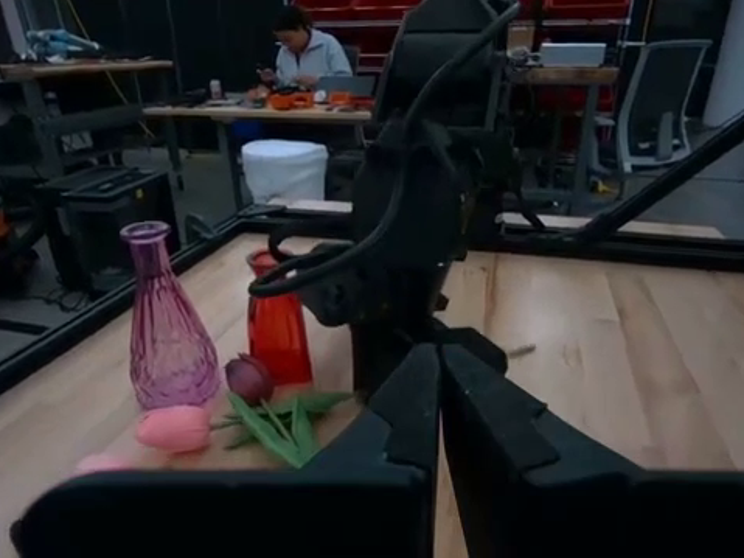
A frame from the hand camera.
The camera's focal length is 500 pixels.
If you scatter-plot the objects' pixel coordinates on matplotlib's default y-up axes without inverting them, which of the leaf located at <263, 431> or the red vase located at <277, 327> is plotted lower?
The red vase

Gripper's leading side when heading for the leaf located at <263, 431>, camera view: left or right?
Left

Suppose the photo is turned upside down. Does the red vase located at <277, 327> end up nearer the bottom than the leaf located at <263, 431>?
Yes

